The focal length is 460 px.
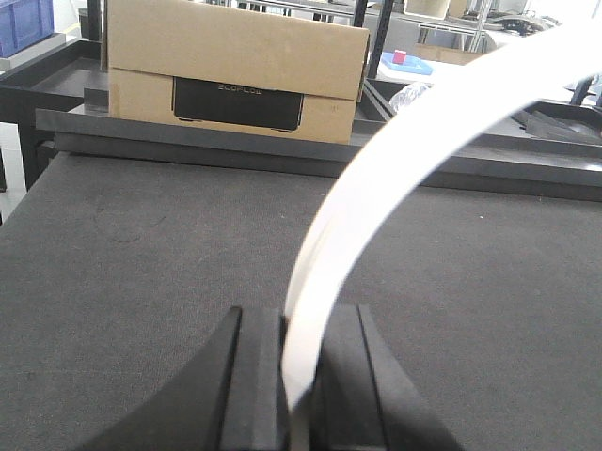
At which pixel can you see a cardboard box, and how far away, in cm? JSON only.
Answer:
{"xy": [235, 67], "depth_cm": 83.9}

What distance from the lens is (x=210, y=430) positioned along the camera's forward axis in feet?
0.225

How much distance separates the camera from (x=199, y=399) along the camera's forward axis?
75mm

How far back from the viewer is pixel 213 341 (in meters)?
0.094

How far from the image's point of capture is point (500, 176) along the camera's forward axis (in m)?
0.981

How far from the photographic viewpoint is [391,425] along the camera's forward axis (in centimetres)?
7.3

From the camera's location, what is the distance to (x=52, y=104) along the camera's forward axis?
1.188m

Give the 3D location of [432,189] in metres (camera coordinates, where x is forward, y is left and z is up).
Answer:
(0.977, -0.299, 0.033)

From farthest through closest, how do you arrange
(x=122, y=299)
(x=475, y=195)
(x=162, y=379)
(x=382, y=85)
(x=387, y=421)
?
(x=382, y=85) > (x=475, y=195) > (x=122, y=299) > (x=162, y=379) > (x=387, y=421)

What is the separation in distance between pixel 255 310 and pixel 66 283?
0.544 meters

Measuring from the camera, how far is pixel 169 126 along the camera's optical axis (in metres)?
0.847

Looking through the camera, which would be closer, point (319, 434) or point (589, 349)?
point (319, 434)

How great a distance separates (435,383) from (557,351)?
0.198 meters

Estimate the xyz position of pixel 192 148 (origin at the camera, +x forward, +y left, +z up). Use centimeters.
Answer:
(88.2, 18.5, 10.7)

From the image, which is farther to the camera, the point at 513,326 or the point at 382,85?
the point at 382,85

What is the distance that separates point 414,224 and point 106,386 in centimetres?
57.0

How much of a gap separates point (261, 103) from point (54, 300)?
0.500 meters

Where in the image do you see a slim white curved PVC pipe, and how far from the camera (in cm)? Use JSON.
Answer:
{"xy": [395, 160], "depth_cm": 8.5}

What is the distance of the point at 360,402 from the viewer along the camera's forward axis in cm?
7.8
